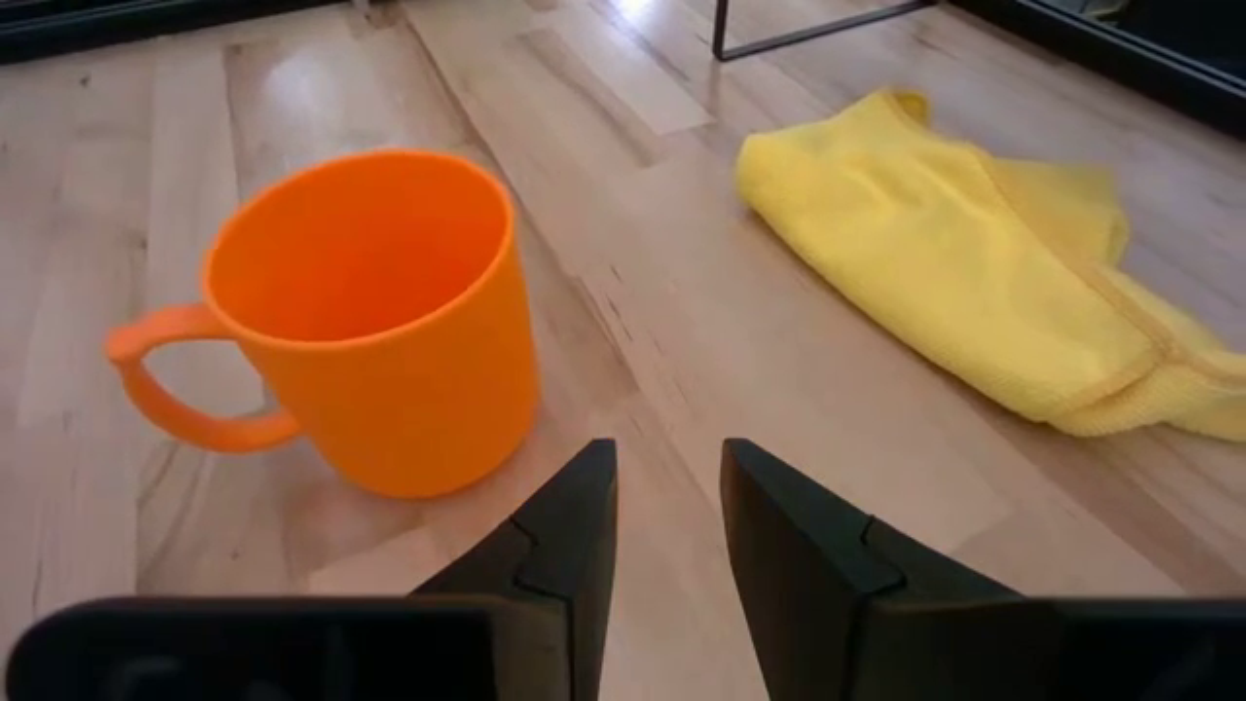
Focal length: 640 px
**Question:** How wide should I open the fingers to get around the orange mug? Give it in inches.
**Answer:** 4.4 in

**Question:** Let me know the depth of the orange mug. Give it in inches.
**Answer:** 8.9 in

